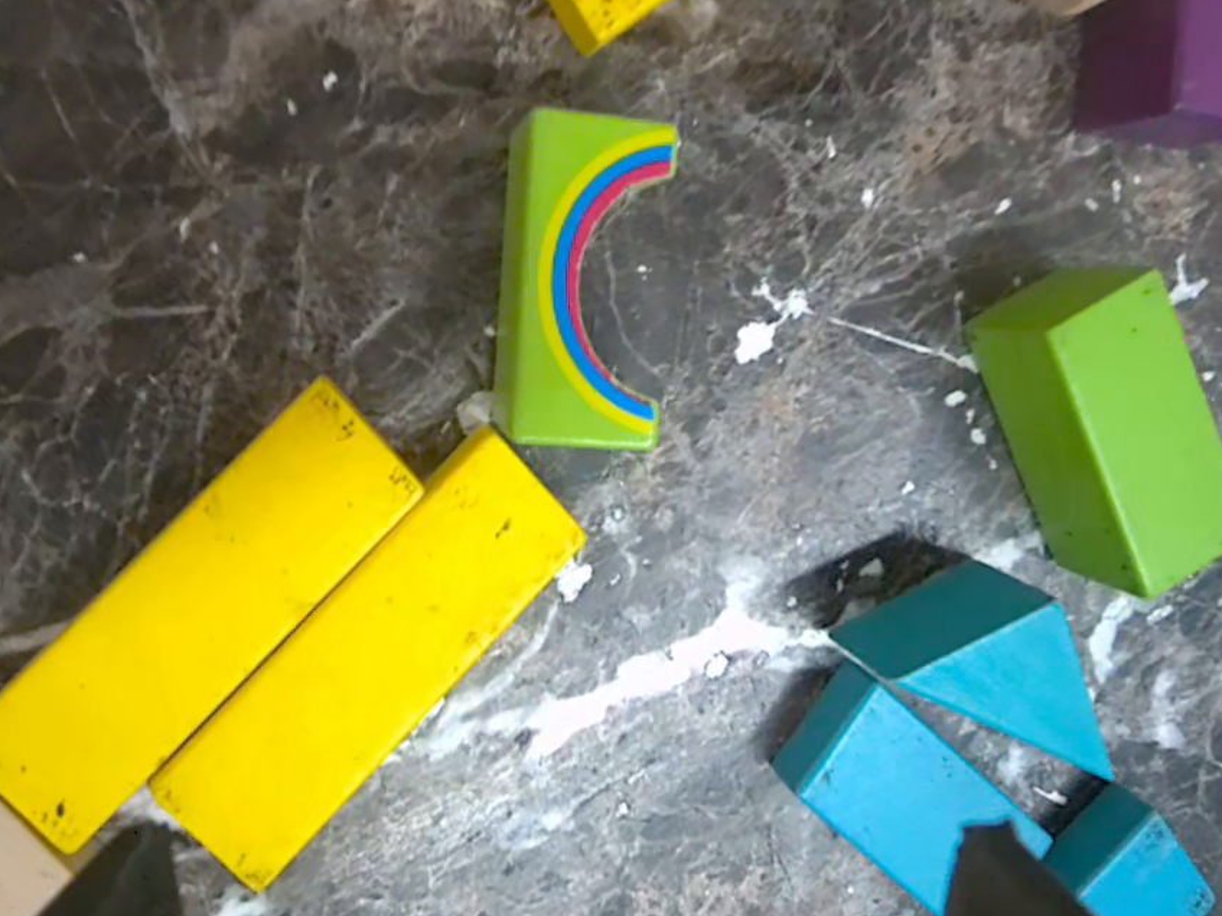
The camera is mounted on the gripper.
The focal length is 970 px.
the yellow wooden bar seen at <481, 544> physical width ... 1.1in
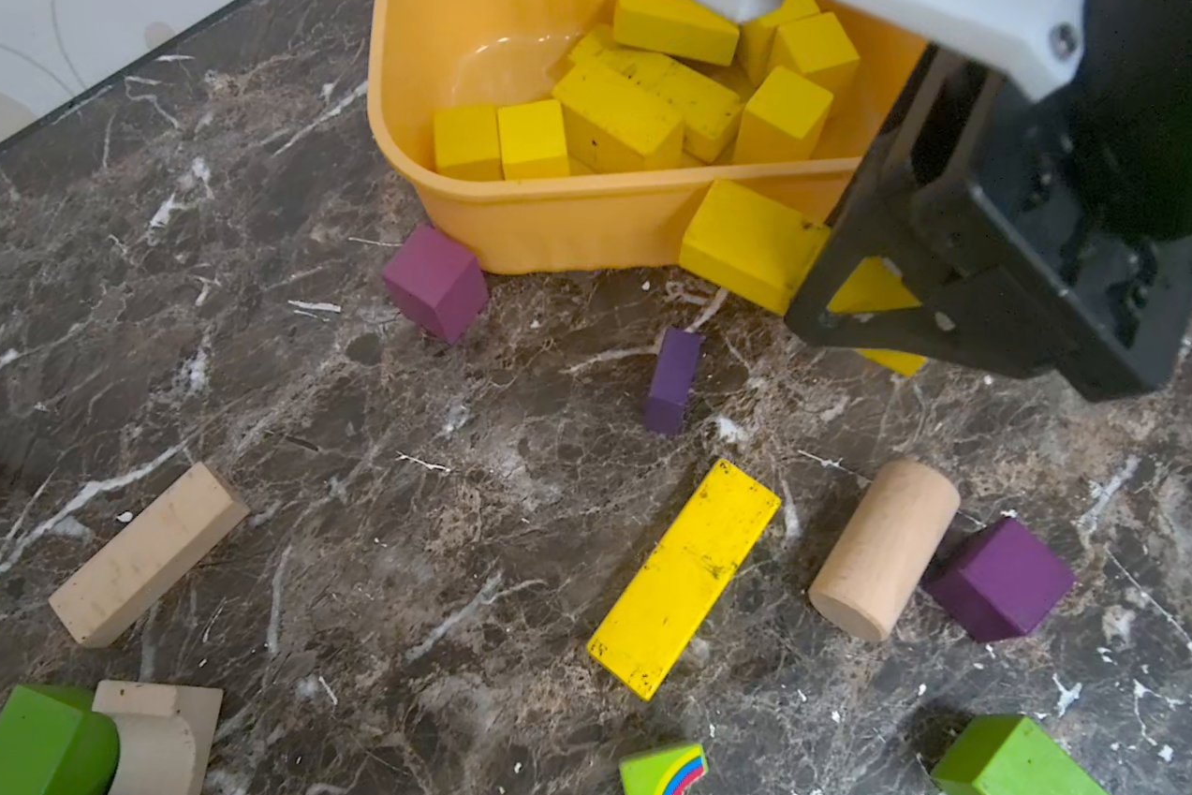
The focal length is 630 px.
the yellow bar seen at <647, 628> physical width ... 1.2in
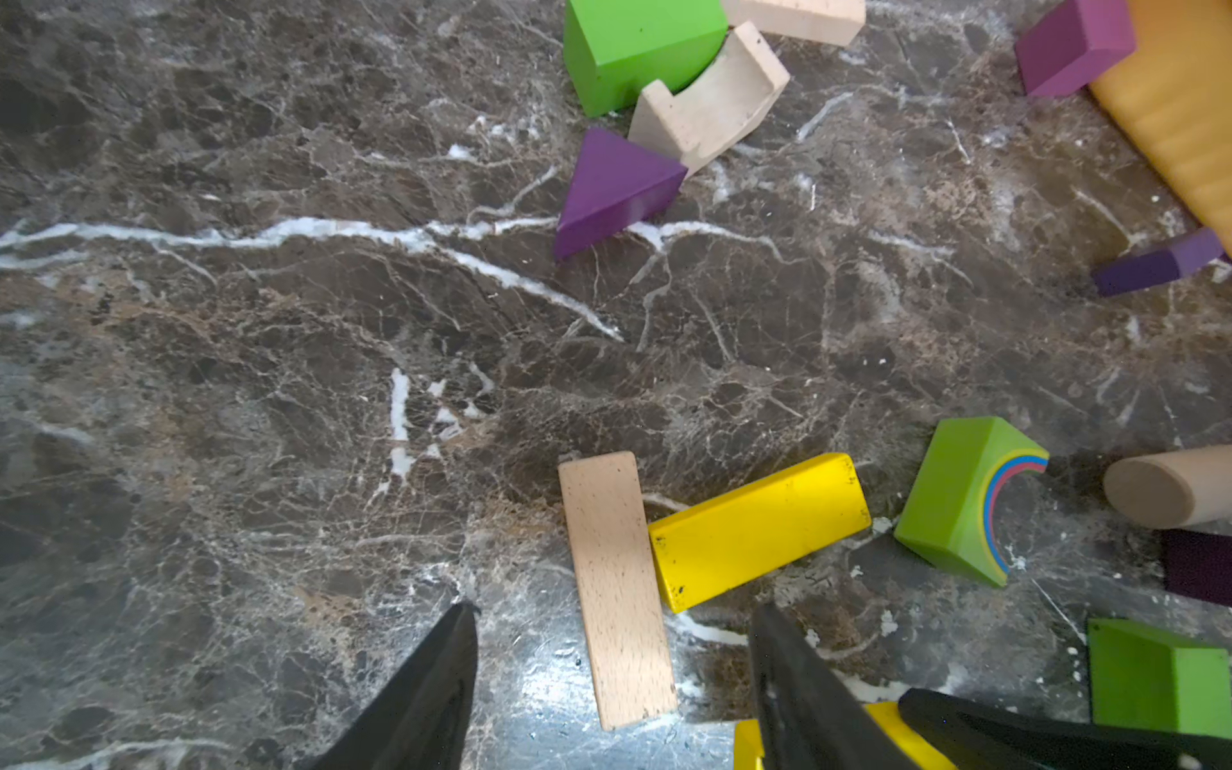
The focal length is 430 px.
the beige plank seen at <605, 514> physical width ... 1.1in
